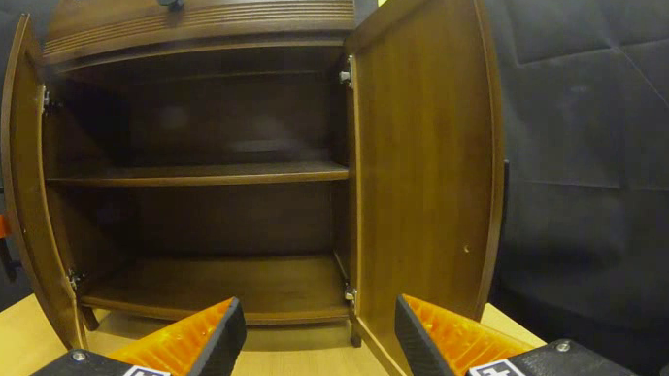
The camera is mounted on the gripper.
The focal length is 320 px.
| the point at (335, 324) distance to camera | 59 centimetres |
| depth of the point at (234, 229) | 77 centimetres |
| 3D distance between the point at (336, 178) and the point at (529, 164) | 59 centimetres |
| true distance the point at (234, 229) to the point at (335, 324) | 37 centimetres |
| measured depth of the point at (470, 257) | 20 centimetres |
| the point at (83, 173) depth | 43 centimetres |
